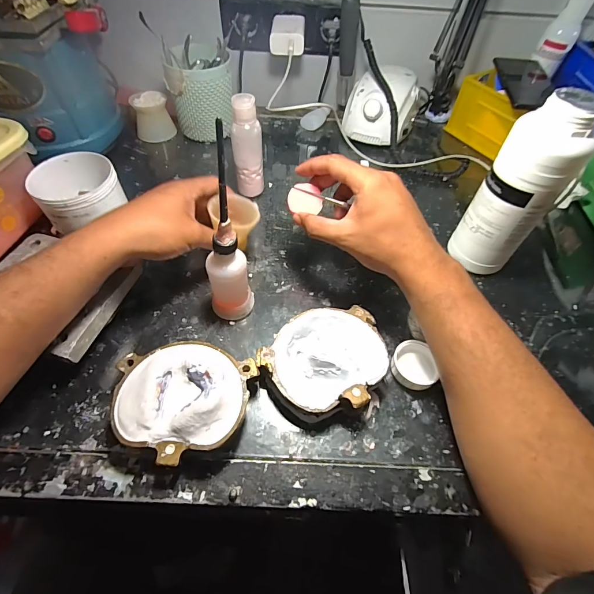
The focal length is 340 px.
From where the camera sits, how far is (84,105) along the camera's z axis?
462 millimetres

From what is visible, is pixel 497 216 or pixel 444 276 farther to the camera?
pixel 497 216

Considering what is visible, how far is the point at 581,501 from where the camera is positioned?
21.1 cm

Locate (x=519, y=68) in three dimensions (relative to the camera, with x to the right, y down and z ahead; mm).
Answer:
(385, -396, 589)

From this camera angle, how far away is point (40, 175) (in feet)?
1.296

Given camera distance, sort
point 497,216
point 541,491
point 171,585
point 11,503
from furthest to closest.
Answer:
1. point 11,503
2. point 171,585
3. point 497,216
4. point 541,491

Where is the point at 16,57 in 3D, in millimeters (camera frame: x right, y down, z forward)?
(-327, -279, 394)

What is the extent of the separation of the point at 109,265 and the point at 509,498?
342mm

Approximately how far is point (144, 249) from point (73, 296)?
0.065 m

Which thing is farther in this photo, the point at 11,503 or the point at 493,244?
the point at 11,503

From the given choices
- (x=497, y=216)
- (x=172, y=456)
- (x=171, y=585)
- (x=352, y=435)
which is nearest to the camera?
(x=172, y=456)

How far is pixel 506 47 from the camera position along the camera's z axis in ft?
1.891

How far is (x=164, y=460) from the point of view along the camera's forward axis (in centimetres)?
26.0

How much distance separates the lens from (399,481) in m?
0.283

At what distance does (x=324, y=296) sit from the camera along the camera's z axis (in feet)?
1.262

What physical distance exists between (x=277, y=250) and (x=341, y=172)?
146mm

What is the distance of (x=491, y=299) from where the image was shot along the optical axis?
0.398 meters

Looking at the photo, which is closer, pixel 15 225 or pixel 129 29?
pixel 15 225

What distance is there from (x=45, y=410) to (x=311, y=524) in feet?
1.285

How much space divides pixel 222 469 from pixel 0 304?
0.201 meters

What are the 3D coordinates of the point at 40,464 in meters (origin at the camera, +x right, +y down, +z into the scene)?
(-0.206, 0.135, 0.278)

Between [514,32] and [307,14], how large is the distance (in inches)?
13.54

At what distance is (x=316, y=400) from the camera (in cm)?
28.7
